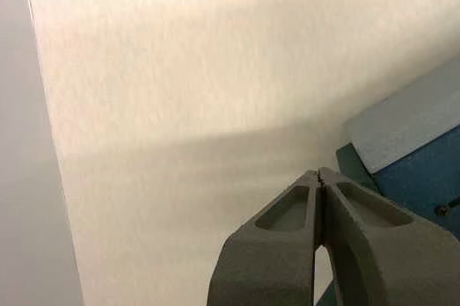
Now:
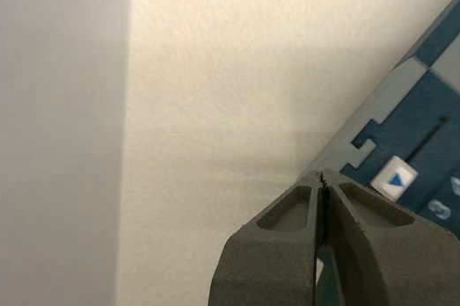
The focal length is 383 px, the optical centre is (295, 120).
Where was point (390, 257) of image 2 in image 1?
on the gripper
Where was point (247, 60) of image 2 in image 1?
[166, 184]
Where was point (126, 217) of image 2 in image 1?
out of view
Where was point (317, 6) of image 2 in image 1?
[237, 99]
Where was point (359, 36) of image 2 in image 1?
[299, 126]
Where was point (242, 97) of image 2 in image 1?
[171, 230]
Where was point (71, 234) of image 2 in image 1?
out of view
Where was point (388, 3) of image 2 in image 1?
[327, 77]
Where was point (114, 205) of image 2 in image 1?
out of view
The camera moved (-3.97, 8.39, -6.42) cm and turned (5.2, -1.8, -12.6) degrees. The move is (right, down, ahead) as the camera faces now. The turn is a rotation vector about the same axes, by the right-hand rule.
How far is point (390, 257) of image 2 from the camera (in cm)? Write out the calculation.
In image 1: it moves with the camera, so can't triangulate
Estimated depth ≈ 7.5 cm
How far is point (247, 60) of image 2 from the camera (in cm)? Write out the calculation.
In image 1: (166, 184)
Lens distortion: small
With the camera's turn undone = (166, 184) rotated by (-5.2, 1.8, 12.6) degrees = (163, 190)
Parallax in y = 190 - 60 = 130 px
Pixels from centre = 190 - 120 = 70 px
Depth = (focal length × move down - pixels from centre × move ahead) / parallax = (383 × 8.39 - 70 × (-6.42)) / 130 = (3213.37 - (-449.4)) / 130 = 3662.77 / 130 = 28.2 cm
